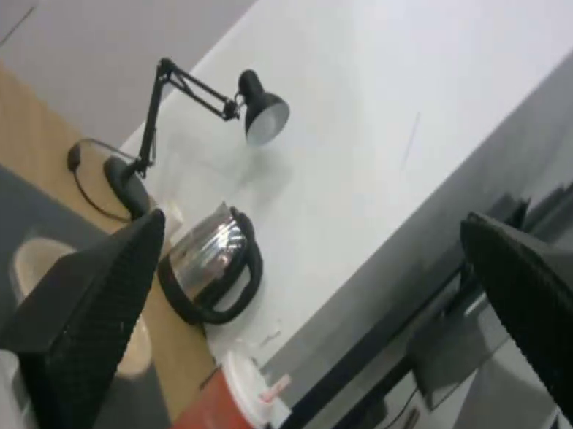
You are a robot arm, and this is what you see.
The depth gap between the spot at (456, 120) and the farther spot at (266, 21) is 375 mm.
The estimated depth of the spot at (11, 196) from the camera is 536 mm.
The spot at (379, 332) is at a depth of 886 mm.
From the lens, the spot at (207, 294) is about 870 mm away.
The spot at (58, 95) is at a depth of 1189 mm.
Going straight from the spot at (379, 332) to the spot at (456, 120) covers 430 mm.
